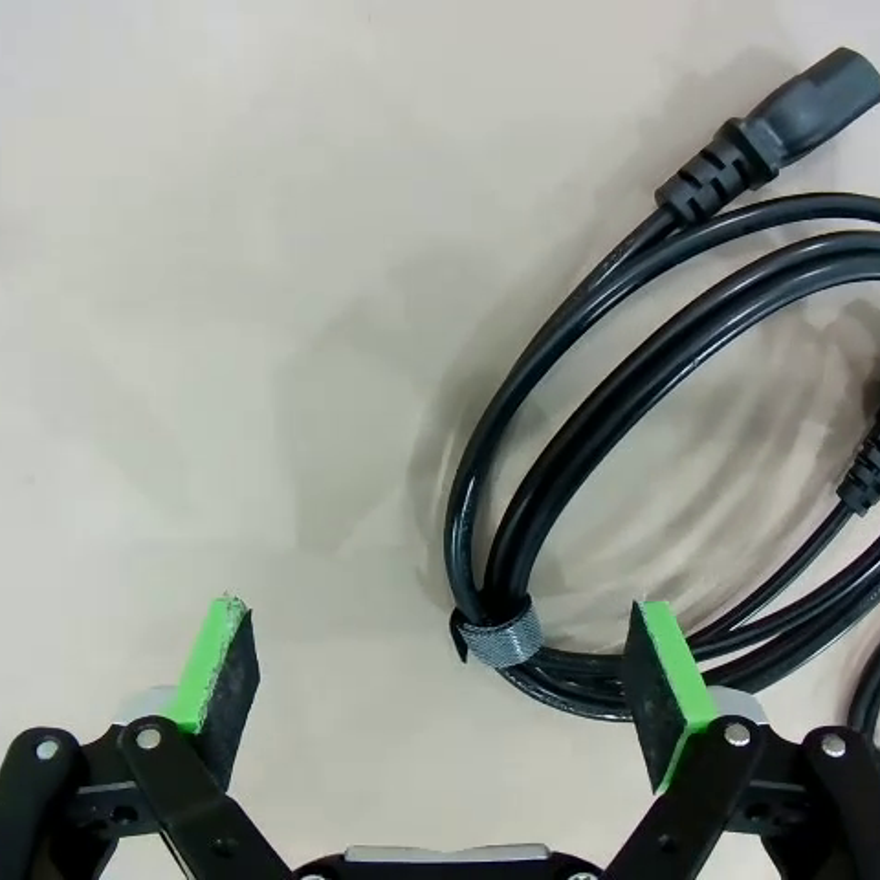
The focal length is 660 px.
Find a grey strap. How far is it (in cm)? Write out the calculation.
Pixel: (505, 646)
Edge pixels: (469, 649), (542, 628)
Apparent span = sqrt((542 - 469)^2 + (649 - 628)^2) = 76 px
Real span: about 1.9 cm
Distance = focal length * real span / apparent span = 660 * 1.9 / 76 = 16.5 cm
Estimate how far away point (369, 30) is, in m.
0.118
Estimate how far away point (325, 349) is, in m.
0.145
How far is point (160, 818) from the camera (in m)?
0.079
